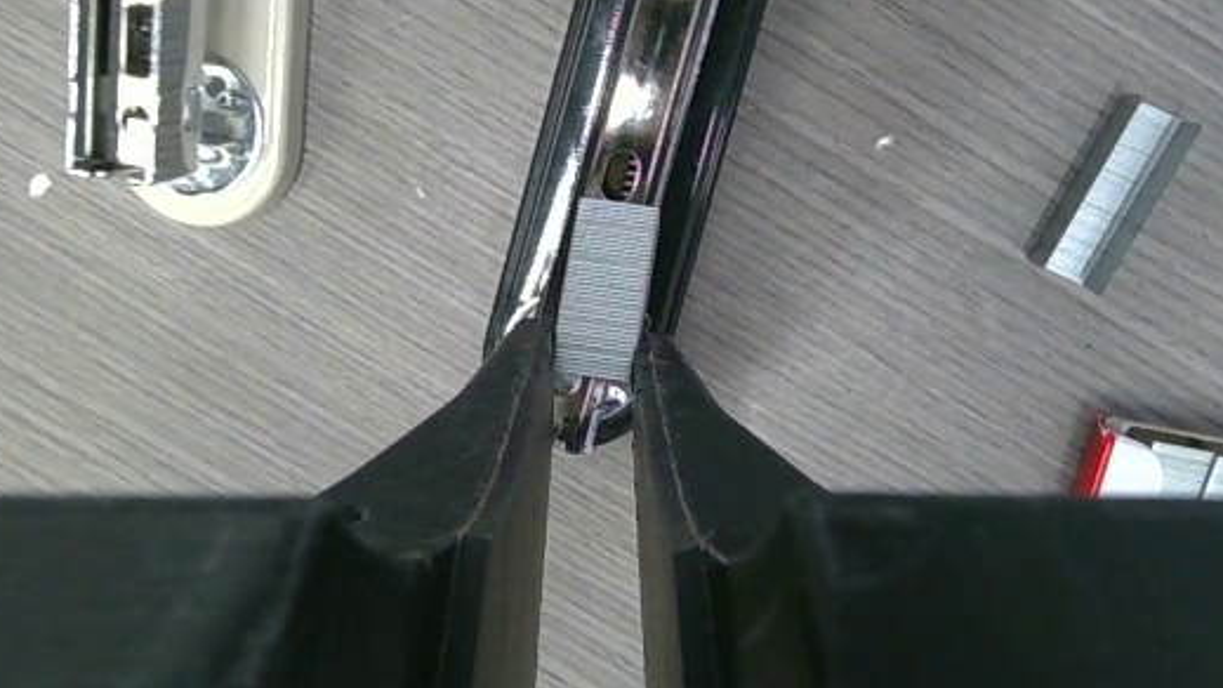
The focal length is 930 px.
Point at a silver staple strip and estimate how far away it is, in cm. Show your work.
Location: (609, 272)
Endpoints: (591, 379), (619, 204)
Span in pixels = sqrt((619 - 591)**2 + (379 - 204)**2) = 177 px
Actual span ~ 2.6 cm
Distance from the camera = focal length * actual span / span in pixels = 930 * 2.6 / 177 = 13.7 cm
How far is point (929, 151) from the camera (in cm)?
17.6
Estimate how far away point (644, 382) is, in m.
0.117
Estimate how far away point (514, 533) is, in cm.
8.2
